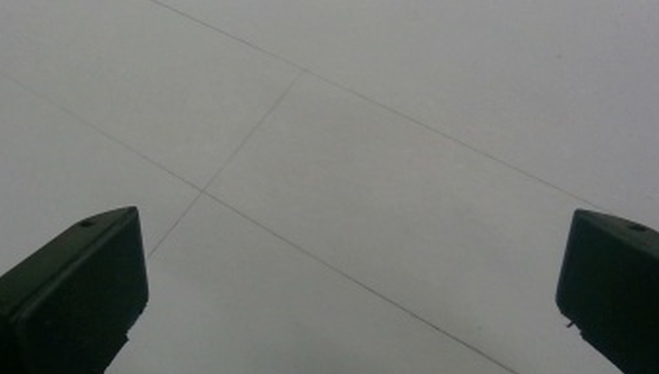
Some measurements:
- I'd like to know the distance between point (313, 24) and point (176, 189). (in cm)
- It comes to 13.4cm.
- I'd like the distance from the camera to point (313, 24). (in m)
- That's 0.259m.
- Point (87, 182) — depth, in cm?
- About 20.0cm.
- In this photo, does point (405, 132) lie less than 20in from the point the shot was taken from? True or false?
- true
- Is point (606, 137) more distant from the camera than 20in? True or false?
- false
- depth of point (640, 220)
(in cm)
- Approximately 20.4cm.
